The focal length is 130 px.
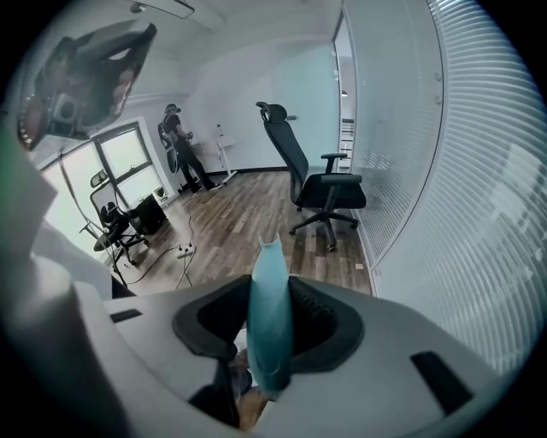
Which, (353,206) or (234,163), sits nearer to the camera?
(353,206)

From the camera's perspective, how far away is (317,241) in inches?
46.08

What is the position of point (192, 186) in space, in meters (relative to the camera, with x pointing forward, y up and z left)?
(2.466, 0.606, 1.738)

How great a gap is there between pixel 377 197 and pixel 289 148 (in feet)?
2.597

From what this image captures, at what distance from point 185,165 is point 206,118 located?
3.834ft

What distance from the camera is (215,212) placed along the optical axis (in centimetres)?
181.2

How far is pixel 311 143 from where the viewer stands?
2.218m

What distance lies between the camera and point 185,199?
2.337 meters

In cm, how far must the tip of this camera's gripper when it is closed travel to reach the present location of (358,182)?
79.5

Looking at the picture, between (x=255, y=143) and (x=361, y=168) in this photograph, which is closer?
(x=361, y=168)

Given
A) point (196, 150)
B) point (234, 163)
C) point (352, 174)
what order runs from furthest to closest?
1. point (234, 163)
2. point (196, 150)
3. point (352, 174)

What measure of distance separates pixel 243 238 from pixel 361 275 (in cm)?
115.8

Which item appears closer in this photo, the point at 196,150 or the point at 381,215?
the point at 381,215

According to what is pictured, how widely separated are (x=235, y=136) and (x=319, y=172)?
1.913 metres

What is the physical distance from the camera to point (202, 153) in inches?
87.79

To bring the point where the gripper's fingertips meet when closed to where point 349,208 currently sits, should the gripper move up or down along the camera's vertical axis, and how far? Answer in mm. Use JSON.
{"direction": "up", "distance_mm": 102}

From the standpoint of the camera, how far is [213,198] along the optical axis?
218.0 centimetres

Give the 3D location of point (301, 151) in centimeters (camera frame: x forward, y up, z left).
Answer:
(110.0, 58.4, -25.8)

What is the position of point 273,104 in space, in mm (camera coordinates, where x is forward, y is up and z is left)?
(838, 881, 2)

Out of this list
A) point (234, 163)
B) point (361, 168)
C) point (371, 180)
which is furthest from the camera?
point (234, 163)

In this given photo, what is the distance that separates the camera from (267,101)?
6.134 feet

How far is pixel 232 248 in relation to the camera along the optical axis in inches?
49.23

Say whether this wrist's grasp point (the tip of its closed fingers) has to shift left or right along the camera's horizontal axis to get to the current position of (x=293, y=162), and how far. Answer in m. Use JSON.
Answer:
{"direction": "right", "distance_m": 0.147}

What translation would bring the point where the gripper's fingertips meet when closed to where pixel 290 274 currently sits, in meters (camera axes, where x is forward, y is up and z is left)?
(0.850, -0.416, -0.140)

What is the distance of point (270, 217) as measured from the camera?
1572 millimetres

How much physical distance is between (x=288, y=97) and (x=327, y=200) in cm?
215.4

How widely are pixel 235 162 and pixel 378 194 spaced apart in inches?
112.49
